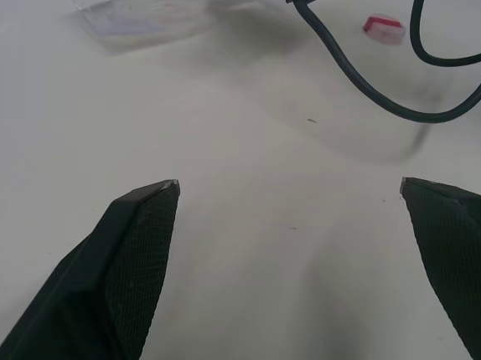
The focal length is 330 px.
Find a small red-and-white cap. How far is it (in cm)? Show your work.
Pixel: (383, 28)
Endpoints: (366, 21), (403, 38)
Size in the image = √((403 − 366)² + (38 − 21)²) = 41 px
True size ≈ 3.9 cm
Distance = focal length × true size ÷ size in the image = 330 × 3.9 ÷ 41 = 31.4 cm
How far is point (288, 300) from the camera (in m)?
0.122
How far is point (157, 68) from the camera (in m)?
0.212
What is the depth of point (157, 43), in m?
0.231
